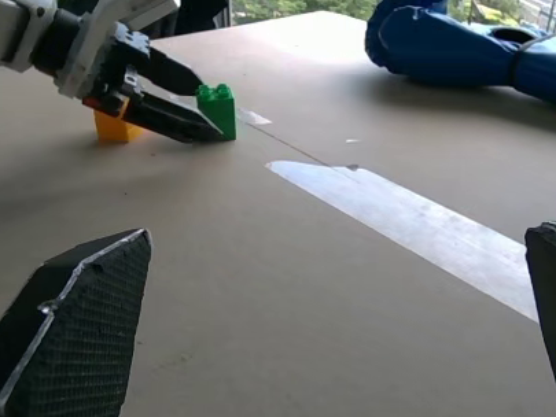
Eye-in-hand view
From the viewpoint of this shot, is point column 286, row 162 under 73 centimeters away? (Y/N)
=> Y
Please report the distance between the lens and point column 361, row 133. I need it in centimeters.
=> 47.2 centimeters
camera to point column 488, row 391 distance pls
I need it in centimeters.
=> 23.4 centimeters
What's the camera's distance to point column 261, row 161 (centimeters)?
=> 42.9 centimeters
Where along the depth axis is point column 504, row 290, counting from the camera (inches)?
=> 11.5 inches
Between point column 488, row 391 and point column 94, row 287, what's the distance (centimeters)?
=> 20.6 centimeters
